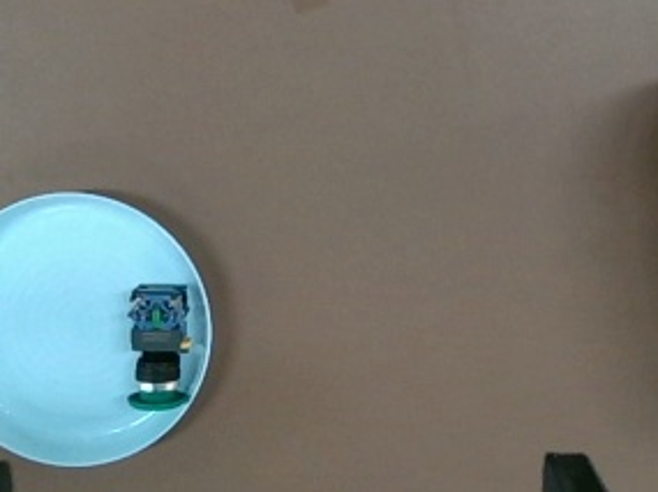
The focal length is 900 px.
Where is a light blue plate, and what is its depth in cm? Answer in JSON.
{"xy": [33, 331], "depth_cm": 60.2}
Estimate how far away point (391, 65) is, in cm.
59.8
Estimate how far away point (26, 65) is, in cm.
59.7
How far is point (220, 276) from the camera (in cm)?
60.4
